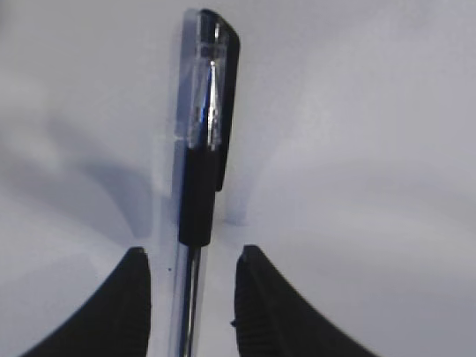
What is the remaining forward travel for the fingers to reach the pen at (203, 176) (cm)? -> approximately 1.5 centimetres
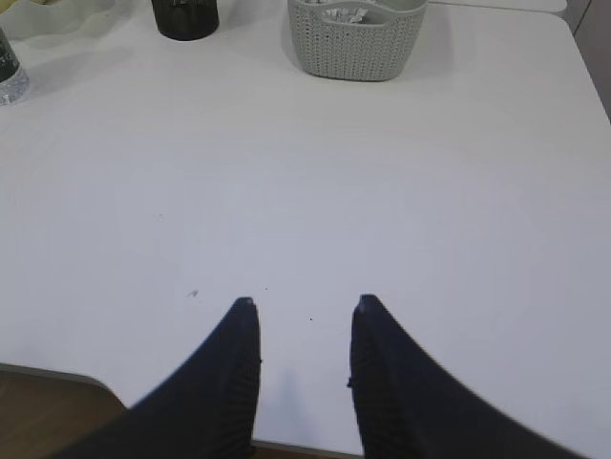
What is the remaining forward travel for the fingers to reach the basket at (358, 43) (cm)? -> approximately 42.3 centimetres
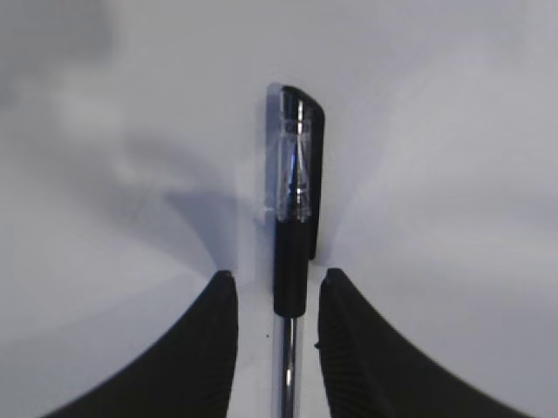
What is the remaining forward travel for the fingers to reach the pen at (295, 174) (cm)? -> approximately 1.2 centimetres
